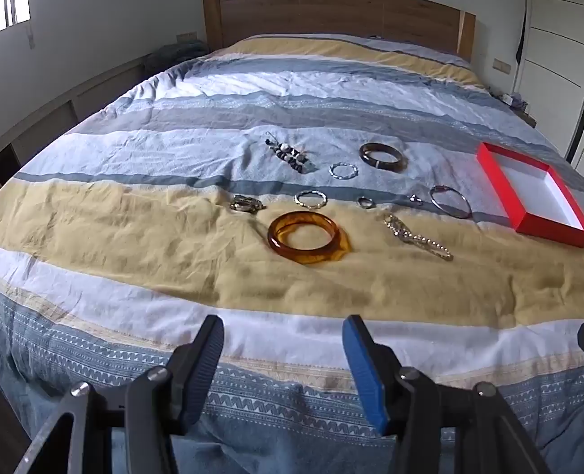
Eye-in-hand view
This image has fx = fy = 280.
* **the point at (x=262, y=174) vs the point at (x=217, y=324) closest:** point at (x=217, y=324)
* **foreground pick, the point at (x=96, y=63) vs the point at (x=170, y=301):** point at (x=170, y=301)
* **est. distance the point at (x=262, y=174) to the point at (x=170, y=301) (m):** 0.22
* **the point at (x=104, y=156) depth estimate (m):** 0.45
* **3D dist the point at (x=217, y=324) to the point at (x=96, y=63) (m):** 1.85
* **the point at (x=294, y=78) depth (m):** 0.83
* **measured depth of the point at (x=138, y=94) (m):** 0.76
